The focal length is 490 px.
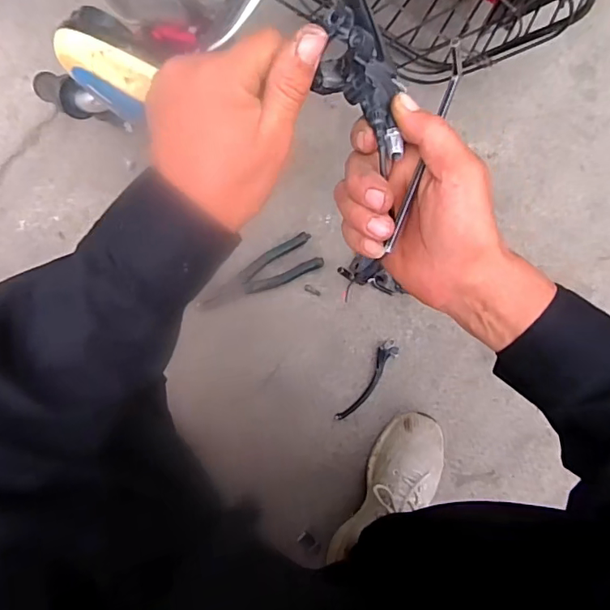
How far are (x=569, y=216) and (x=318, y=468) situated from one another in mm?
529

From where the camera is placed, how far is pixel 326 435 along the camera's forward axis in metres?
0.729

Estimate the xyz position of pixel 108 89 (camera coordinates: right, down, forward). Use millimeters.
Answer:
(-156, -171, 406)

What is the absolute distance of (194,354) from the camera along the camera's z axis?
73.5cm

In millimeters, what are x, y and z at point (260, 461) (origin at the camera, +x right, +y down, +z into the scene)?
(-67, 238, 735)

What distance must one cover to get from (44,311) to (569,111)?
75.0 centimetres

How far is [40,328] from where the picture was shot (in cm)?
28.9

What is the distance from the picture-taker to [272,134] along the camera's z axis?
0.882ft

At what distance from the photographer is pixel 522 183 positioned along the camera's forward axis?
0.719 meters

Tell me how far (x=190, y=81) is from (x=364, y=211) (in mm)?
116

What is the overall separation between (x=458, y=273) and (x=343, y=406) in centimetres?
46.9

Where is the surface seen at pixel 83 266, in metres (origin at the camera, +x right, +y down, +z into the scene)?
(-0.127, -0.022, 0.287)

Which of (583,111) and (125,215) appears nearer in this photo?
(125,215)

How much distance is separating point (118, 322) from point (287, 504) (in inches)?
20.90

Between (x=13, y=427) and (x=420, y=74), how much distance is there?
666 millimetres

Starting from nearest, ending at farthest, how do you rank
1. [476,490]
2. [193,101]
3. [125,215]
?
[193,101] < [125,215] < [476,490]

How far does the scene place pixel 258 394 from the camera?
74.3 cm

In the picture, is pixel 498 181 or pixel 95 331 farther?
pixel 498 181

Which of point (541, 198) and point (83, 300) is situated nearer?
point (83, 300)

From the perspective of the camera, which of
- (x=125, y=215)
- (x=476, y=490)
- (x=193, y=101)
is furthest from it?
(x=476, y=490)

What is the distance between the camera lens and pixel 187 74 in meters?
0.257

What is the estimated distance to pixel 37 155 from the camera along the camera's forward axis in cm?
73.4

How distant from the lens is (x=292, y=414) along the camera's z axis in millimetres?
738
